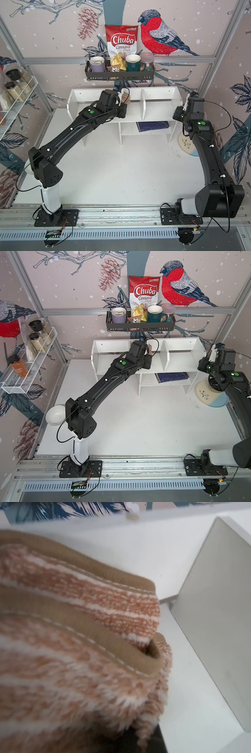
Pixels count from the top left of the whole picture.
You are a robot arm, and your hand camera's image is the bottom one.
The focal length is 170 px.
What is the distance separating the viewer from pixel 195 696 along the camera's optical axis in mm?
162

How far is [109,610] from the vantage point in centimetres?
8.1

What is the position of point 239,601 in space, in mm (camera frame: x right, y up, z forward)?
(85, 18, 117)

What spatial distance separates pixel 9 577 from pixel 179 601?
0.151m

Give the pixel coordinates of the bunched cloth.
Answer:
[35, 643]

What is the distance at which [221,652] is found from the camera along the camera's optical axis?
14.8 cm

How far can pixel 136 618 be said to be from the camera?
84mm

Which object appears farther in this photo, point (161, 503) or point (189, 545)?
point (161, 503)

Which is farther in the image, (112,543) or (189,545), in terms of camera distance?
(189,545)

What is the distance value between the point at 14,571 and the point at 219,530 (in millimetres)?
128

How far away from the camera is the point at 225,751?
14.6 centimetres

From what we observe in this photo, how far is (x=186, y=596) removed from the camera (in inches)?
6.58

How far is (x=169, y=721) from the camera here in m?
0.151

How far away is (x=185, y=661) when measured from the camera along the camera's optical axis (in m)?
0.177

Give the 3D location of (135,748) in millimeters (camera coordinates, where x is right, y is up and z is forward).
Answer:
(4, -44, 68)

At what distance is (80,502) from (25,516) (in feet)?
0.326

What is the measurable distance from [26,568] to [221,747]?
18.8 centimetres
